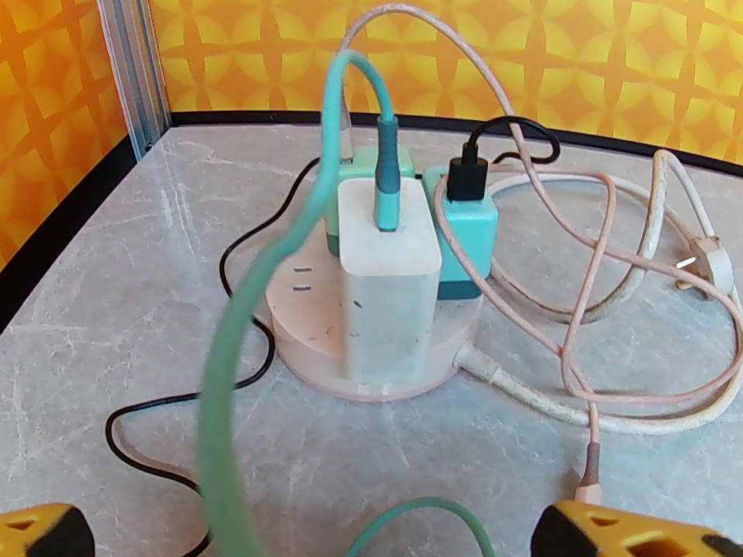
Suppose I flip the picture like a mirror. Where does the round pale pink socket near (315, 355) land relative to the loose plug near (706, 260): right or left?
right
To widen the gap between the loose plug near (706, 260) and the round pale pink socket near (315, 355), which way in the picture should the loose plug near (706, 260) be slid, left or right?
right
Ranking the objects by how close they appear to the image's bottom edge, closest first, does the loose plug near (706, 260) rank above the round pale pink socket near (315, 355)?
no
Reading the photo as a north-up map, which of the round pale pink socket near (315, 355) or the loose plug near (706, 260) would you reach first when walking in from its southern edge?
the round pale pink socket
